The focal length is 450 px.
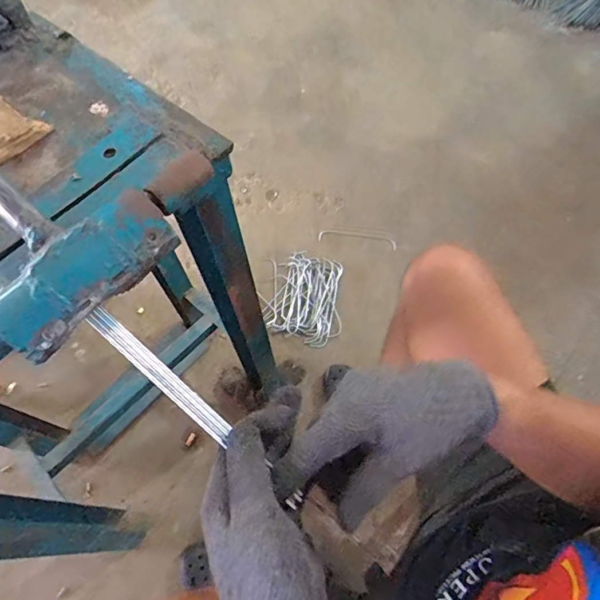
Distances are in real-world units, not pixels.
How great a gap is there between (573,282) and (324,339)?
3.001 feet

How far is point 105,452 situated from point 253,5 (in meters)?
1.76

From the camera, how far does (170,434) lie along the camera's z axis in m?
0.95

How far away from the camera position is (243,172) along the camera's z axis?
1.38m

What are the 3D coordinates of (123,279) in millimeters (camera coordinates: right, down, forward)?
(-109, -13, 281)

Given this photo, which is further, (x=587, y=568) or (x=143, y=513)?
(x=143, y=513)

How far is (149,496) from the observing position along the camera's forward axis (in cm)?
89.9

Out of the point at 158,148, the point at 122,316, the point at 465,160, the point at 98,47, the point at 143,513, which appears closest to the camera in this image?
the point at 158,148

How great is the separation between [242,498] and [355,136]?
5.094 feet

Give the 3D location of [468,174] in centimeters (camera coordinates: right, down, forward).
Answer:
(58.5, -43.6, 158.3)

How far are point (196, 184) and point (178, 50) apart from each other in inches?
66.78

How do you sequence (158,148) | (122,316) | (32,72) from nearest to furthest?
(158,148), (32,72), (122,316)

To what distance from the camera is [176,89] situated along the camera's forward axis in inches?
67.36

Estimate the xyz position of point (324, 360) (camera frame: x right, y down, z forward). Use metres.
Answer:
(0.059, 0.142, 1.070)

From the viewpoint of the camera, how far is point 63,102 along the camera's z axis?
15.31 inches

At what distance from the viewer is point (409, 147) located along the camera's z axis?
1603 millimetres

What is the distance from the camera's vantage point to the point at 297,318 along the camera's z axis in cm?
108.7

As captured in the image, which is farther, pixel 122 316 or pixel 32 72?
pixel 122 316

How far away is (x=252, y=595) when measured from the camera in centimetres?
26.3

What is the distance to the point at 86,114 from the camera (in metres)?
0.38

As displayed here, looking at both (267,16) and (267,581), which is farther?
(267,16)

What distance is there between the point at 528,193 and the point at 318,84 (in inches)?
31.11

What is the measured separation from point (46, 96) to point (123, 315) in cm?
77.5
